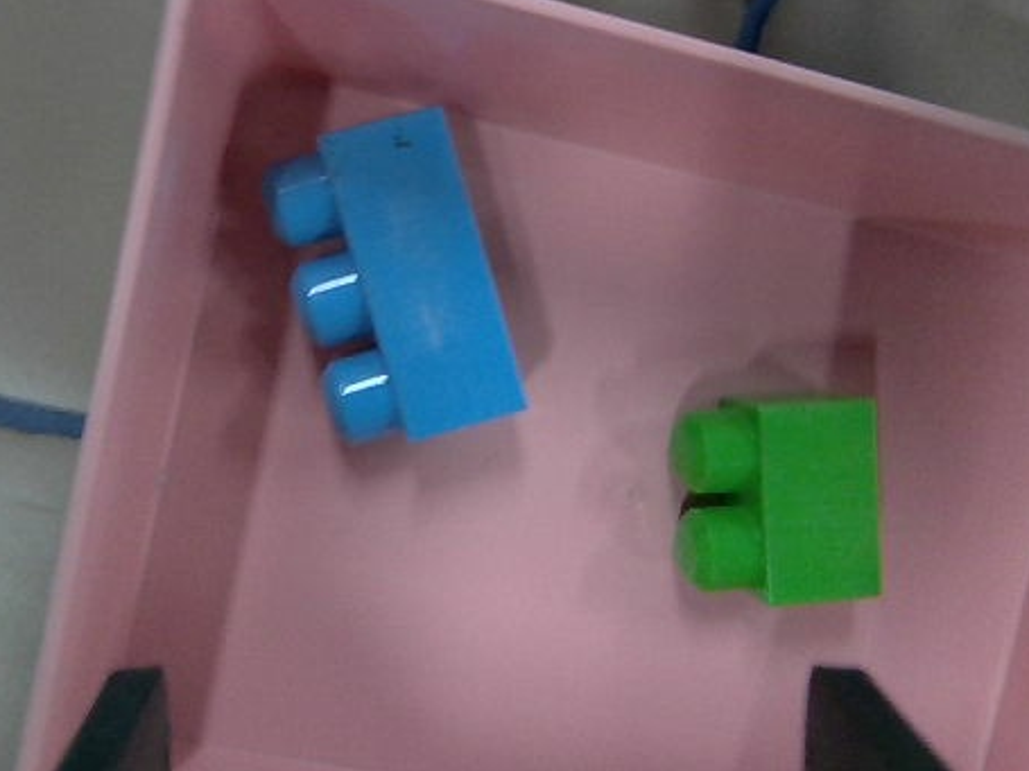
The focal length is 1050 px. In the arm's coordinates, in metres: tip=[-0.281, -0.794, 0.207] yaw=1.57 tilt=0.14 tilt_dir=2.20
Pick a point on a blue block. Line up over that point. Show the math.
Blue block: at (410, 286)
Where the gripper would land: (385, 459)
Error right in the picture ≈ 0.004 m
Error up in the picture ≈ 0.060 m
Picture right, in the arm's axes = (cos(yaw), sin(yaw)) = (cos(1.57), sin(1.57)) = (0.001, 1.000)
Picture up, in the arm's axes = (-sin(yaw), cos(yaw)) = (-1.000, 0.001)
Move = error right × picture right + error up × picture up = 0.004 × (0.001, 1.000) + 0.060 × (-1.000, 0.001) = (-0.060, 0.004) m
Goal = tip + move = (-0.281, -0.794) + (-0.060, 0.004) = (-0.341, -0.790) m
Distance to move = √((-0.060)² + 0.004²) = 0.060 m
Lined up to begin with (within 0.02 m)? 0.060 ≥ 0.02, so no
